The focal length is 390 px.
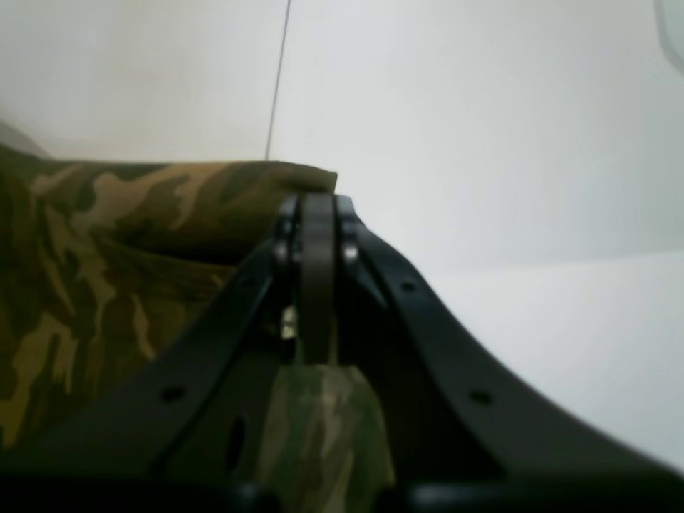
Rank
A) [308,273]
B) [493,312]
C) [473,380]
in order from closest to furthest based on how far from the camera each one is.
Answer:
[473,380], [308,273], [493,312]

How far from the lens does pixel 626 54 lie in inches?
11.38

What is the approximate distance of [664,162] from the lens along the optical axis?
0.889 feet

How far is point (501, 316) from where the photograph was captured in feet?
0.781

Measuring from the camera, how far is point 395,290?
0.267ft

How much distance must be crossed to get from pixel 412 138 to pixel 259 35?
0.129 m

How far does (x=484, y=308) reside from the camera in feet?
0.782

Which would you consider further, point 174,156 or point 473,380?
point 174,156

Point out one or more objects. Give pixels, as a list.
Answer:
- t-shirt (47,250)

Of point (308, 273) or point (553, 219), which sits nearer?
point (308, 273)

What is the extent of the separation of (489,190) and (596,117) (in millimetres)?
98

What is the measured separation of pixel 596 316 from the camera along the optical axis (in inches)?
9.56

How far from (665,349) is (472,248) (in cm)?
13.0

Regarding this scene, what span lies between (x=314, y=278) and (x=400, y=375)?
0.030 m

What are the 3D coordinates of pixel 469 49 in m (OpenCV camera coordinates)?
(0.089, -0.146, 0.279)

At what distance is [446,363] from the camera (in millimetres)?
64

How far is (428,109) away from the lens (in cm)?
26.6

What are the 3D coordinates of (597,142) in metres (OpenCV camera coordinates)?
(0.172, -0.077, 0.270)
